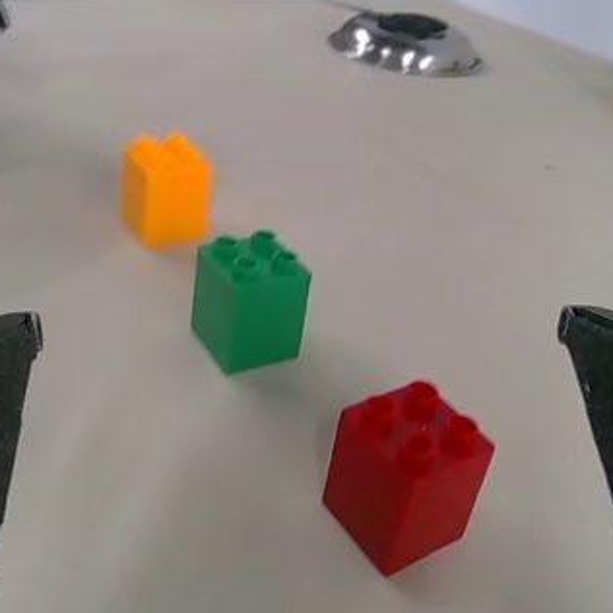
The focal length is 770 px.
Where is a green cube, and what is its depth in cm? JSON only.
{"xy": [253, 286], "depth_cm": 26.5}
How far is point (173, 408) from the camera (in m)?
0.268
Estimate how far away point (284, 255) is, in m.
0.281
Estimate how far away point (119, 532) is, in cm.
22.0
